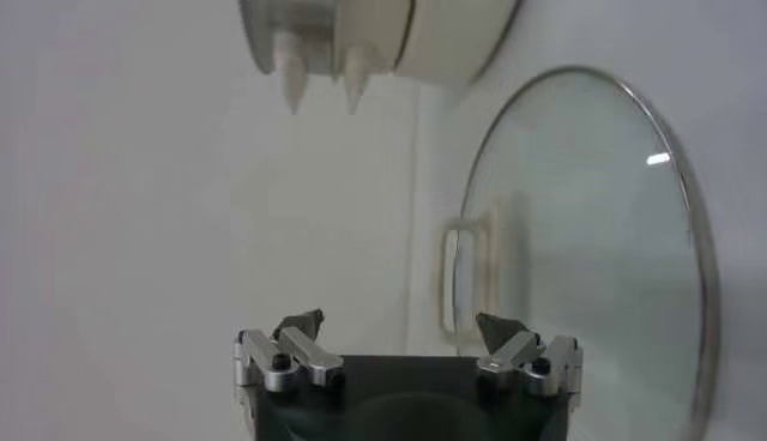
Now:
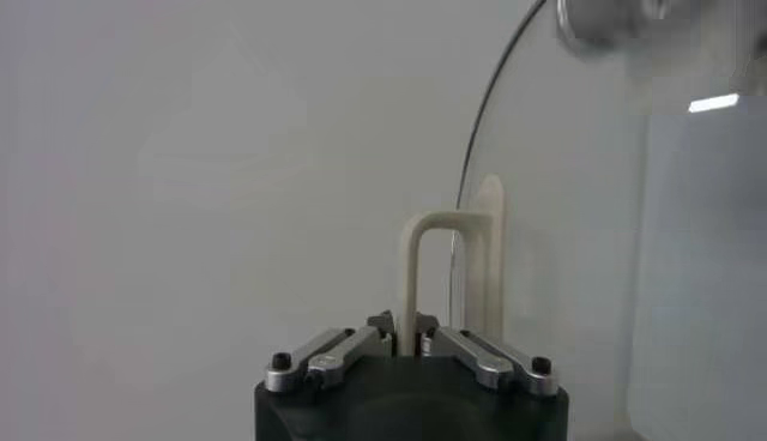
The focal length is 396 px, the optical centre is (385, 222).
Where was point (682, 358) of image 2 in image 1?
[422, 312]
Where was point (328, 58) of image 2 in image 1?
[155, 76]
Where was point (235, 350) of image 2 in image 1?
[59, 330]
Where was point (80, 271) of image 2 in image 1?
out of view
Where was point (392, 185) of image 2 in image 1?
[208, 182]
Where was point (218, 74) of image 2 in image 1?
[53, 85]
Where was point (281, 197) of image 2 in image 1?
[108, 191]
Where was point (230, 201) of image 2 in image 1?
[61, 196]
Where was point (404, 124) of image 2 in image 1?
[219, 131]
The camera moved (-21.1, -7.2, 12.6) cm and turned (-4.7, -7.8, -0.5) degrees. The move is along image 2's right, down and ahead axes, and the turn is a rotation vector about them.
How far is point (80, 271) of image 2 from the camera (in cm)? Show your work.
In image 1: out of view, so can't triangulate
Depth by eye: about 56.5 cm
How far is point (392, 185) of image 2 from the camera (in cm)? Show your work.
In image 1: (208, 182)
Lens distortion: small
With the camera's turn undone = (208, 182) rotated by (4.7, 7.8, 0.5) degrees = (268, 150)
Parallax in x = 268 - 392 = -124 px
Pixels from centre = 268 - 385 = -117 px
Depth = (focal length * move right - pixels from centre * move ahead) / parallax = (396 * (-21.1) - (-117) * 12.6) / (-124) = (-8355.6 - (-1474.2)) / (-124) = -6881.4 / (-124) = 55.5 cm
